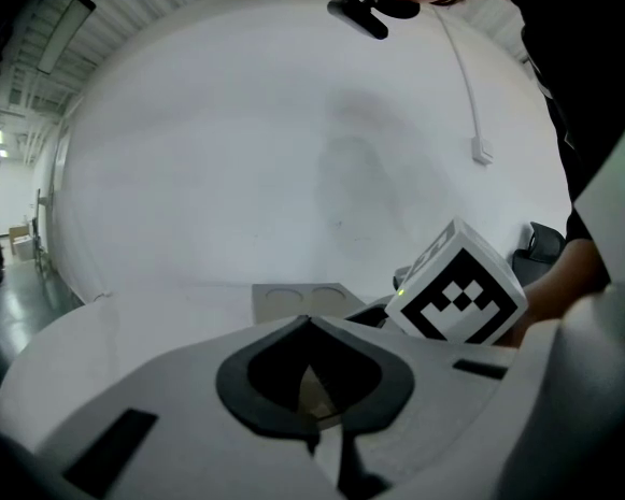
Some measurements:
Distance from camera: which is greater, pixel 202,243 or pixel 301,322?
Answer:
Pixel 202,243.
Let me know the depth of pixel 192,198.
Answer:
18.5 in.
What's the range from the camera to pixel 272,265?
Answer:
19.8 in.
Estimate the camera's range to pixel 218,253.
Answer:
19.8 in.
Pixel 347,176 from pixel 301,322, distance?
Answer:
17.7 in.
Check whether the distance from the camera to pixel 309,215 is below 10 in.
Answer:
No.
